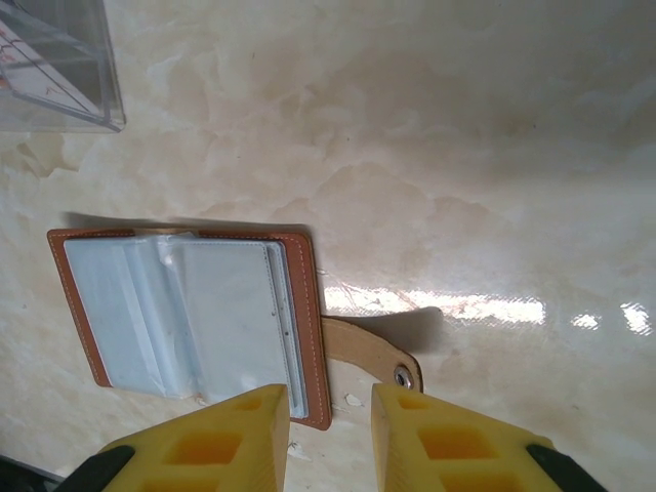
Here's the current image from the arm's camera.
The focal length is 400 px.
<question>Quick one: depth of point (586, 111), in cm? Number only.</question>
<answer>12.1</answer>
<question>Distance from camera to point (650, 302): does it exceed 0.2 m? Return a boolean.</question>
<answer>False</answer>
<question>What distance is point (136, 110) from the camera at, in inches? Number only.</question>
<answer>7.3</answer>
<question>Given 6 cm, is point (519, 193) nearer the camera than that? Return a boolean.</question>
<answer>False</answer>
